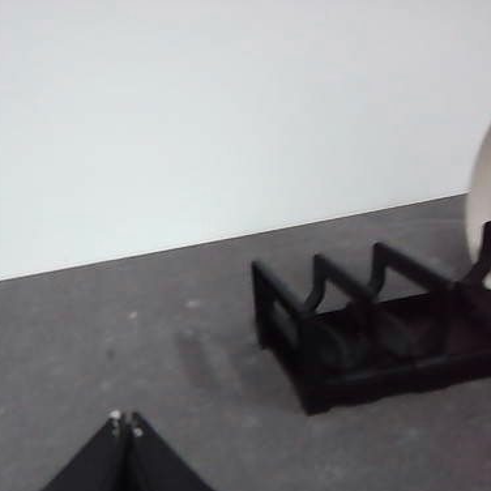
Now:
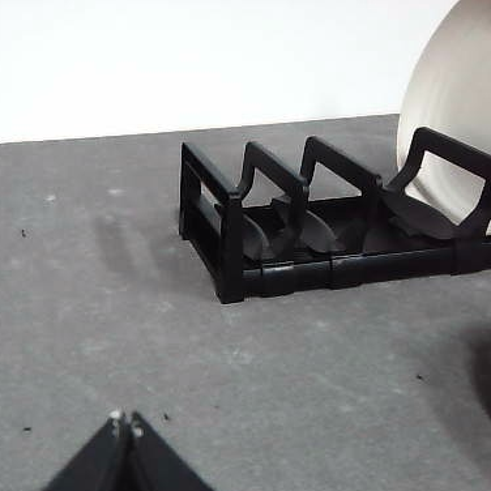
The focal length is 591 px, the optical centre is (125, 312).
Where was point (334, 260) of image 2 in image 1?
[417, 364]
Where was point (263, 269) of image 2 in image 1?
[344, 378]
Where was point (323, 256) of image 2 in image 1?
[405, 360]
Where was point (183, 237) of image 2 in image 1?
[262, 346]
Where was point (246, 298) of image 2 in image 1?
[331, 408]
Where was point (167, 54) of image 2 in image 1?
[231, 168]
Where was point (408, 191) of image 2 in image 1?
[486, 282]
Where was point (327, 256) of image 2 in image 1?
[408, 360]
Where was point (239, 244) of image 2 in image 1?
[317, 356]
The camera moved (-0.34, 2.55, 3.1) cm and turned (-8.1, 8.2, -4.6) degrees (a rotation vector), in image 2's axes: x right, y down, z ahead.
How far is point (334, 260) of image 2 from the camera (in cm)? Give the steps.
Same point in image 1: (417, 364)
Lens distortion: small
With the camera's turn undone = (417, 364) rotated by (8.1, -8.2, 4.6) degrees = (316, 298)
Parallax in y = 298 − 260 = 38 px
Pixels from centre = 298 − 312 = -14 px
Depth = (focal length × move down − pixels from centre × move ahead) ÷ parallax = (591 × 2.55 − (-14) × 3.1) ÷ 38 = (1507.05 − (-43.4)) ÷ 38 = 1550.45 ÷ 38 = 40.8 cm
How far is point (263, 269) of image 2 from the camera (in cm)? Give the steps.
Same point in image 1: (344, 378)
Lens distortion: small
With the camera's turn undone = (344, 378) rotated by (8.1, -8.2, 4.6) degrees = (248, 306)
Parallax in y = 306 − 269 = 37 px
Pixels from centre = 306 − 312 = -6 px
Depth = (focal length × move down − pixels from centre × move ahead) ÷ parallax = (591 × 2.55 − (-6) × 3.1) ÷ 37 = (1507.05 − (-18.6)) ÷ 37 = 1525.65 ÷ 37 = 41.2 cm
